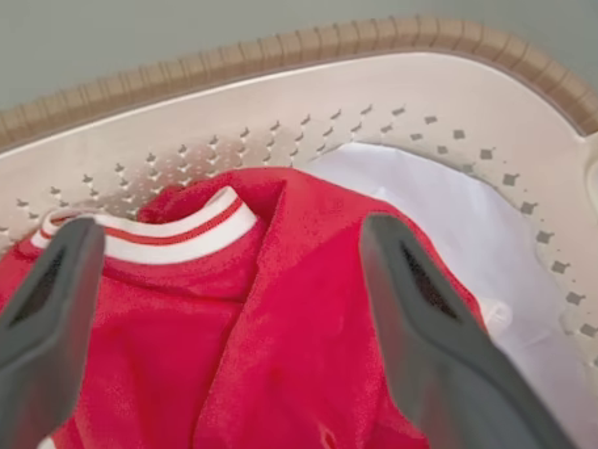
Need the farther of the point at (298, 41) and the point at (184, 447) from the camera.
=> The point at (184, 447).
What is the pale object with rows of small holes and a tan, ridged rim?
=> A laundry basket
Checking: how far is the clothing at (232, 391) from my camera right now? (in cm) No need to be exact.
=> About 23 cm.
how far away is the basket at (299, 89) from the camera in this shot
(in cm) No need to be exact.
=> About 22 cm.
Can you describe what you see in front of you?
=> Red and white fabric items lie in a pale basket with small holes in its side, with the gripper's two grey fingers reaching in over them.
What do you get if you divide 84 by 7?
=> Dividing 84 by 7 gives 12.
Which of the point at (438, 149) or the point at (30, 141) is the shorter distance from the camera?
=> The point at (30, 141).
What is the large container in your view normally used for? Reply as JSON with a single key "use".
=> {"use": "holding or carrying laundry"}
